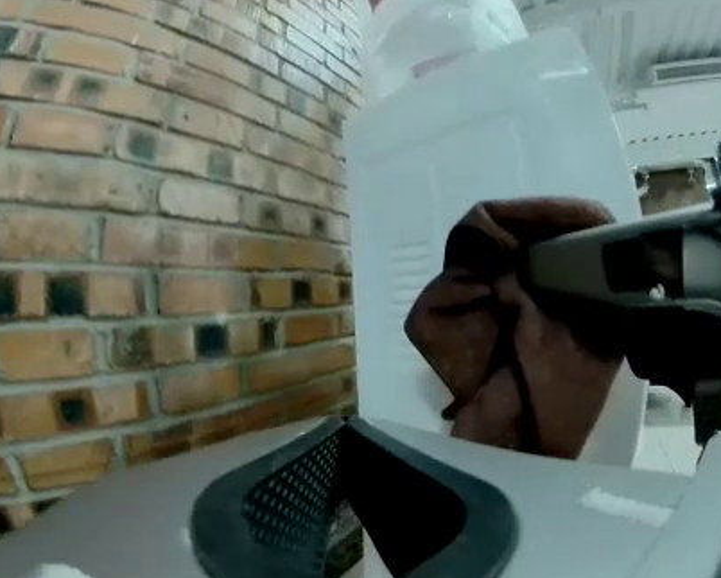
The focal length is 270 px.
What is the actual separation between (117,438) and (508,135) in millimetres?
493

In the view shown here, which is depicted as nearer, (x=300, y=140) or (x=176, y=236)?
(x=176, y=236)

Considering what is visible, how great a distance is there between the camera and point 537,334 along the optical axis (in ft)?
0.409

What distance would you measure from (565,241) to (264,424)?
41.3 cm

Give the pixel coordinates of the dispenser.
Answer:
(485, 166)

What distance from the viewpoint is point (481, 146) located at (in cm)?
21.6

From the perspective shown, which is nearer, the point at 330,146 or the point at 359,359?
the point at 359,359

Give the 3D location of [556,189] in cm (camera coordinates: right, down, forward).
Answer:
(15.5, -7.7, 18.2)

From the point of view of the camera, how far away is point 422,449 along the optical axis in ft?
0.261

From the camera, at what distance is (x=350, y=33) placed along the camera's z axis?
0.604 metres

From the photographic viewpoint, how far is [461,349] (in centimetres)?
16.0

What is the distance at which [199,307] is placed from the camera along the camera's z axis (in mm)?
305

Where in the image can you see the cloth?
(512, 349)

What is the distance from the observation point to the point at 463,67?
215 millimetres

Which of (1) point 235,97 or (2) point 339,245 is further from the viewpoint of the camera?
(2) point 339,245

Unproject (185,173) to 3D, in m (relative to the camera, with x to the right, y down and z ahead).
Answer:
(-0.222, -0.150, 0.291)

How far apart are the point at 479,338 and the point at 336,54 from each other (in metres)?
0.740

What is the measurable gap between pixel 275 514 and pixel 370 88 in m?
0.459

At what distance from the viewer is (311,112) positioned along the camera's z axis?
0.475 metres
